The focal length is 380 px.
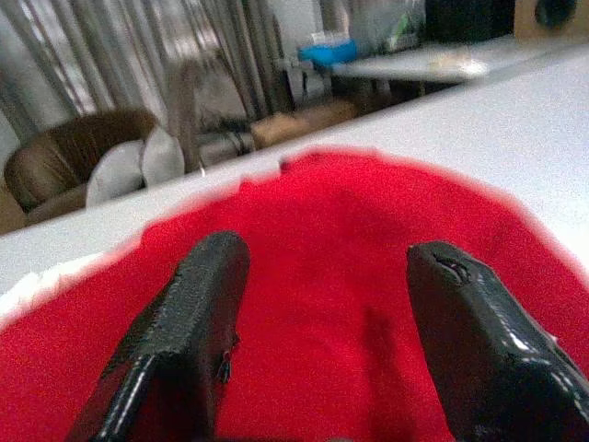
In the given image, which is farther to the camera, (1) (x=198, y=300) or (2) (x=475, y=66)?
(2) (x=475, y=66)

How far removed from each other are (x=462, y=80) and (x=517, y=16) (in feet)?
1.056

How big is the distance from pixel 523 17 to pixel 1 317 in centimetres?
122.2

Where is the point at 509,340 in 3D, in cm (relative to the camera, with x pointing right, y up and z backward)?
(3.4, -1.9, -6.0)

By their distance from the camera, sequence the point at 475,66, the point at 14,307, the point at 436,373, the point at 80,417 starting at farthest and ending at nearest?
1. the point at 475,66
2. the point at 14,307
3. the point at 436,373
4. the point at 80,417

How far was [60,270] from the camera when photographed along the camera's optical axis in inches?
9.74

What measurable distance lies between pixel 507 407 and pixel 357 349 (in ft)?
0.187

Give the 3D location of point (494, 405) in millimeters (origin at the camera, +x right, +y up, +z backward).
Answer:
(33, -31, -62)

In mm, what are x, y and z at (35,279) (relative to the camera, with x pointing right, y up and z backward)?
(-176, -40, -251)

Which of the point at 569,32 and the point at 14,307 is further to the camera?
the point at 569,32

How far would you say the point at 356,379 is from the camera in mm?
107

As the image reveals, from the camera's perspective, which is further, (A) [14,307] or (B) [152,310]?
(A) [14,307]

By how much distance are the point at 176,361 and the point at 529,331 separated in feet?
0.189

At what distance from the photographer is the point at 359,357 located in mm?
112

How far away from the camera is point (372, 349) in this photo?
0.117 m

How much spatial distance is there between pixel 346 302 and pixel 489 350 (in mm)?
74

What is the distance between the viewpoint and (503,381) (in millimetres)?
59

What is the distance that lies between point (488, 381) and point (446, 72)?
3.184 feet

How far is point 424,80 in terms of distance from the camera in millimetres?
929

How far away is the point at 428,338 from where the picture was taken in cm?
8.9

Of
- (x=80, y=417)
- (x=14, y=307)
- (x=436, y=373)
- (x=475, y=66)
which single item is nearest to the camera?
(x=80, y=417)

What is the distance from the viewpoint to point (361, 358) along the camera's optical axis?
112 millimetres

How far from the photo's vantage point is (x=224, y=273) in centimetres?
7.8
